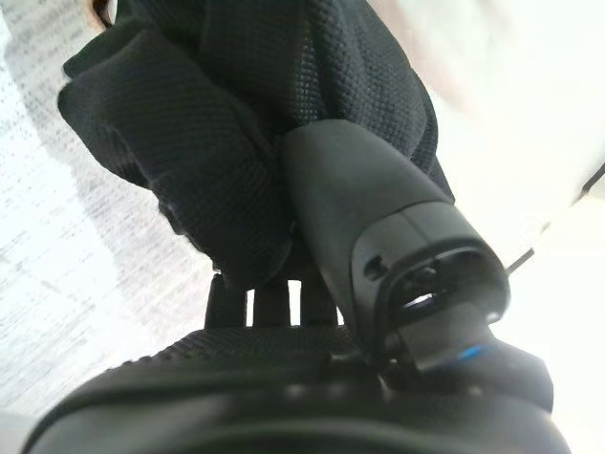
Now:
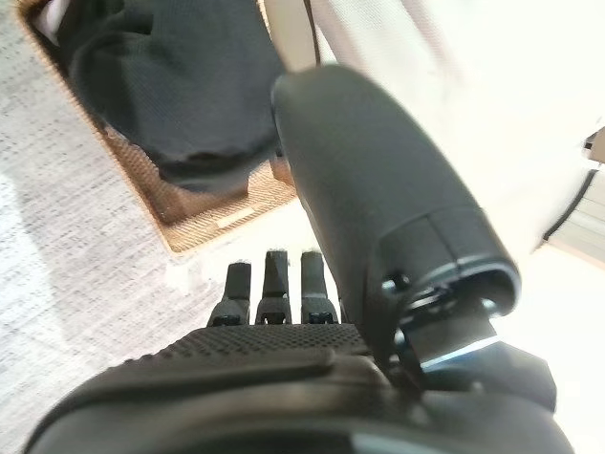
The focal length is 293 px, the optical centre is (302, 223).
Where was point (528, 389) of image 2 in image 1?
on the gripper
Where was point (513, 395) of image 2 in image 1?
on the gripper
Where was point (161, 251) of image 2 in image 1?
hidden
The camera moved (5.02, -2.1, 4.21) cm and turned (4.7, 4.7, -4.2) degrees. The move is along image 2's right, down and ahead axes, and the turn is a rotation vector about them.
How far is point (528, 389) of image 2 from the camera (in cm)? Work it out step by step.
Same point in image 1: it moves with the camera, so can't triangulate
Depth by eye ≈ 5.0 cm
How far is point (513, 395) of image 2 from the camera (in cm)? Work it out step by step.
Same point in image 1: it moves with the camera, so can't triangulate
Depth by eye ≈ 4.9 cm
